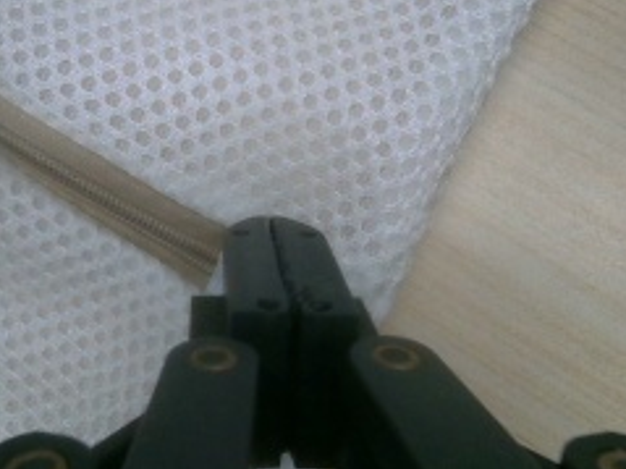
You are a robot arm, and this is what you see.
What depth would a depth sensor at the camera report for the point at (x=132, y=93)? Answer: 11.1cm.
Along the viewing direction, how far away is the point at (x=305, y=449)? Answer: 7.4cm.
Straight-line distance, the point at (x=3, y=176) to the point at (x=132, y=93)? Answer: 3.2cm.
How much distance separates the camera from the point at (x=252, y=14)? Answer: 11.3cm.
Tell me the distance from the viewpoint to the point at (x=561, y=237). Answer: 11.5cm.
